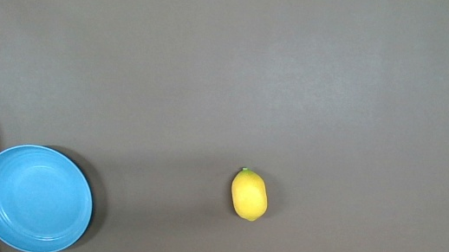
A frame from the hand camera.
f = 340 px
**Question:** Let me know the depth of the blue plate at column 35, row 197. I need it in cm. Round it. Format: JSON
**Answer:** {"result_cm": 60}

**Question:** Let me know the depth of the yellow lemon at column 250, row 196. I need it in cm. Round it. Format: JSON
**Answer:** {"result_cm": 55}

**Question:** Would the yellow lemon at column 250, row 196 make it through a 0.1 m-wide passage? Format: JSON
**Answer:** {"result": true}

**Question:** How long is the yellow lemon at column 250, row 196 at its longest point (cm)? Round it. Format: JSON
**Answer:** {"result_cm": 9}

